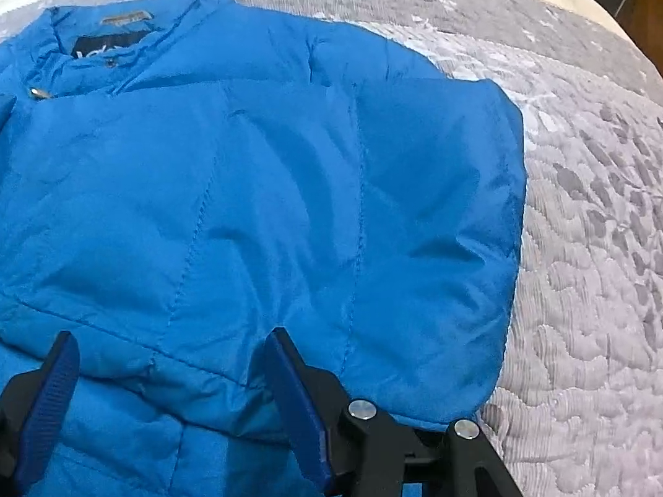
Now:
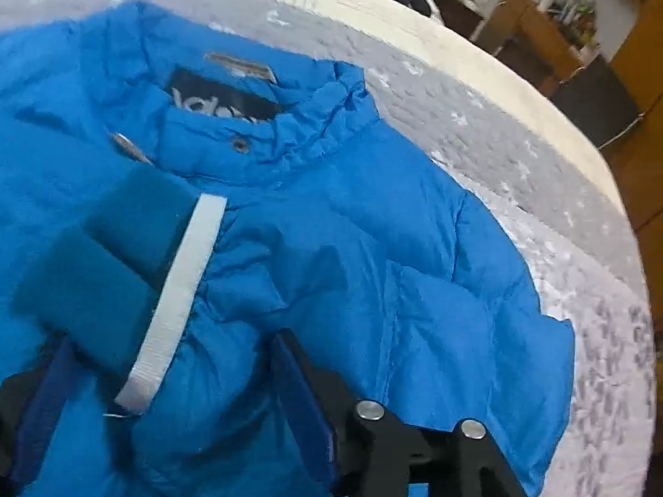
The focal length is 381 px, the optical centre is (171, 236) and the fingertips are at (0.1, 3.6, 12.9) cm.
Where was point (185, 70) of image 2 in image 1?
[84, 37]
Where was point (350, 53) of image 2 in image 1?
out of view
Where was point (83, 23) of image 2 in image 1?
[17, 37]
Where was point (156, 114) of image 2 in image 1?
[59, 68]
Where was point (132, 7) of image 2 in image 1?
[47, 14]
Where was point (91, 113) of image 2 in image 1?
[20, 84]
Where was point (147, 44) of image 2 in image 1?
[58, 32]
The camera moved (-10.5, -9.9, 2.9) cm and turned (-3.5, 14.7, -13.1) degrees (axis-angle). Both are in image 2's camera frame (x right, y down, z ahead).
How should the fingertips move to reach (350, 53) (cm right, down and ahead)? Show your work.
Match in image 1: out of view, so can't triangulate
Estimated depth: about 25.9 cm
Right of the camera: about 14.6 cm
Down from the camera: about -14.9 cm
From the fingertips = (right, down, depth) - fingertips = (14.6, -14.9, 25.9) - (0.1, 3.6, 12.9) = (14.5, -18.5, 13.0) cm
If I closed now, would that point be between the fingertips? no
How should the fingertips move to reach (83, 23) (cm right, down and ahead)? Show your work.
Match in image 1: (17, 37)
Lens distortion: too large to triangulate
Estimated depth: about 21.6 cm
Right of the camera: about -5.7 cm
Down from the camera: about -13.9 cm
From the fingertips = (right, down, depth) - fingertips = (-5.7, -13.9, 21.6) - (0.1, 3.6, 12.9) = (-5.8, -17.5, 8.7) cm
If I closed now, would that point be between the fingertips? no
